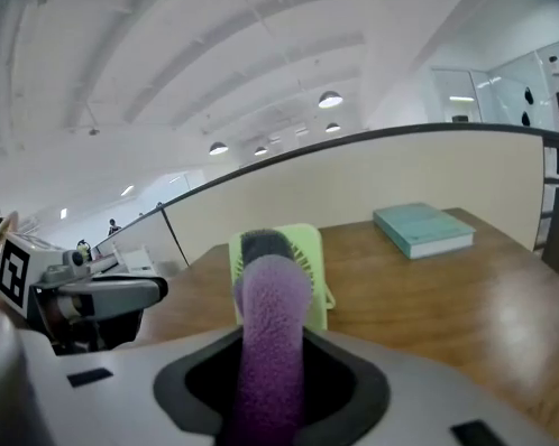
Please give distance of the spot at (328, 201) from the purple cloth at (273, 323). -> 0.52m.
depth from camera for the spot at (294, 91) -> 3.79m.
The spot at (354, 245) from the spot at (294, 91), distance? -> 4.82m.
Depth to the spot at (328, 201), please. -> 0.56m.
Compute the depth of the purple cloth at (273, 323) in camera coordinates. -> 0.07m.
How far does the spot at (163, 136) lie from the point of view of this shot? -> 3.82m.
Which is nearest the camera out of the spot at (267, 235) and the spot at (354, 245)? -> The spot at (267, 235).
